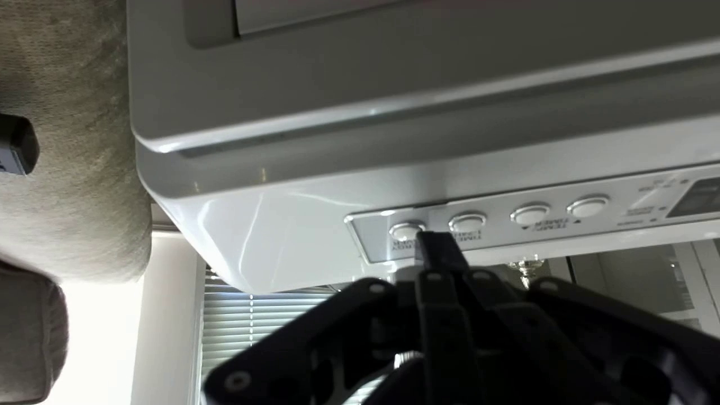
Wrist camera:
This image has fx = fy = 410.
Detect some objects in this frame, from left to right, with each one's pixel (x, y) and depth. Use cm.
1. dark gray cushion: [34, 323], 64.2 cm
2. dark gray cushion: [82, 212], 47.9 cm
3. white window blind: [234, 320], 114.5 cm

